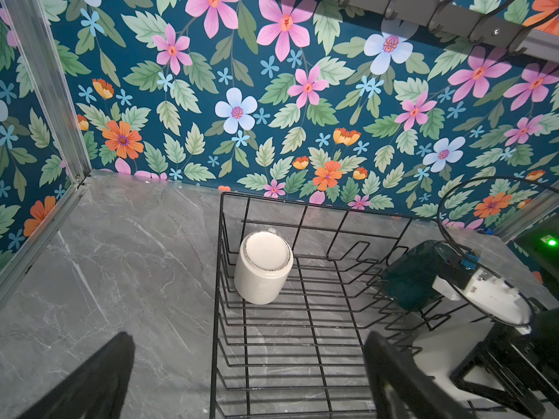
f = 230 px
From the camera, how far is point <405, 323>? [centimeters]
46.5 cm
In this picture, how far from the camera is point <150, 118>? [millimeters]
473 mm
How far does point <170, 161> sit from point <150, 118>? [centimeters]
9.9 cm
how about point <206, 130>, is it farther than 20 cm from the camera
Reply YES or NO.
YES
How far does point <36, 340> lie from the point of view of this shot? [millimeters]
271 mm
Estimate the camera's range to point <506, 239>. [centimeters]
79.4 cm
